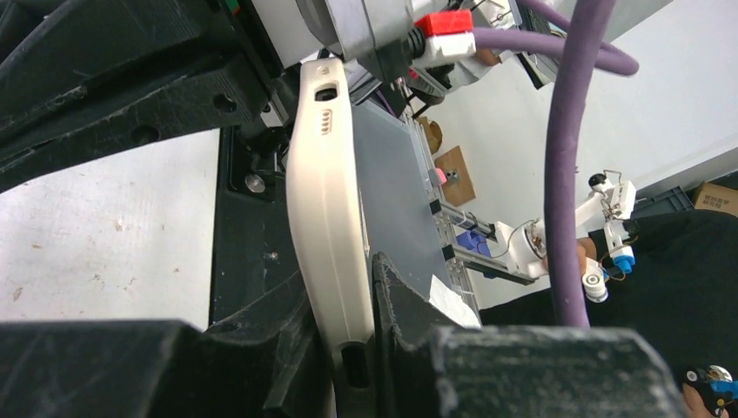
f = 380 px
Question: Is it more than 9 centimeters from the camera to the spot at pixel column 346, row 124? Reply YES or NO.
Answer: NO

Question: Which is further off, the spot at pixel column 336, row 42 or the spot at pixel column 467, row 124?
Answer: spot at pixel column 467, row 124

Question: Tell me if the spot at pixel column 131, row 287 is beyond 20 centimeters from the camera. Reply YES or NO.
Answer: YES

